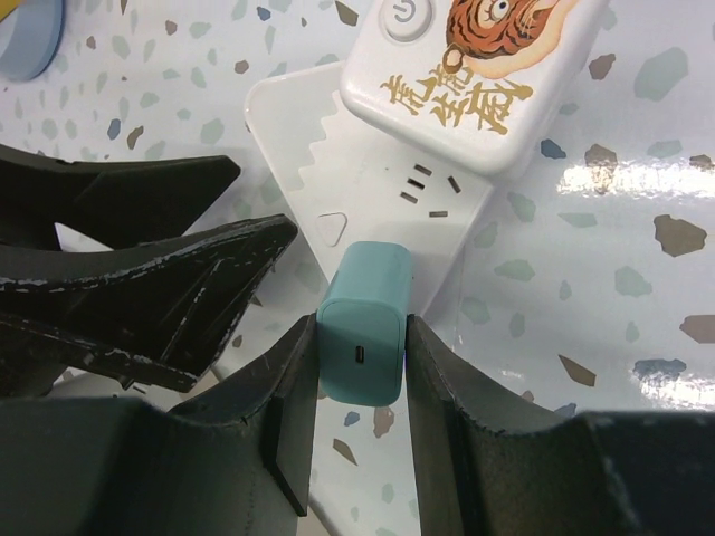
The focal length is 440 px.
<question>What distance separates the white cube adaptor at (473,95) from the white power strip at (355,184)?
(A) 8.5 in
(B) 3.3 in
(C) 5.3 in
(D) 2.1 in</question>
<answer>(B)</answer>
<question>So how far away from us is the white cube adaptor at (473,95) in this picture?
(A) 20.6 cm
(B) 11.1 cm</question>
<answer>(B)</answer>
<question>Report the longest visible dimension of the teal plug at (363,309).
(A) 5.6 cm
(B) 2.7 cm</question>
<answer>(A)</answer>
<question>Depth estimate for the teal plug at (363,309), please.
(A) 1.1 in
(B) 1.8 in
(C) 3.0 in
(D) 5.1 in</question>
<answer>(D)</answer>
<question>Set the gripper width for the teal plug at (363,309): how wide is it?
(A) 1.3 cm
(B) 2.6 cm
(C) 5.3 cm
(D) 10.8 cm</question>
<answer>(B)</answer>
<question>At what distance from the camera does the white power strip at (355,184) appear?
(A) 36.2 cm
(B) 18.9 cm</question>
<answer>(B)</answer>
